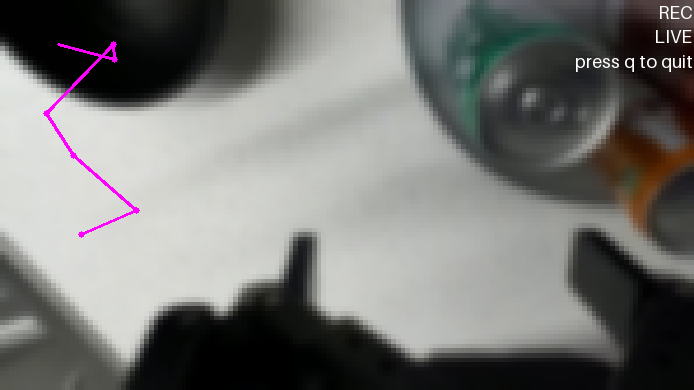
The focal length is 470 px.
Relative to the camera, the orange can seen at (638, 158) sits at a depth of 20.3cm.
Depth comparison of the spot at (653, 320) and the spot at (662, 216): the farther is the spot at (662, 216).
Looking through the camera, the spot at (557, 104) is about 17.7cm away.
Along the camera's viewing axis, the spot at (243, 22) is 27.8cm out.
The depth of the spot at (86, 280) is 39.9cm.
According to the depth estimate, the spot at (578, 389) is 8.4cm from the camera.
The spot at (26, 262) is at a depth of 39.7cm.
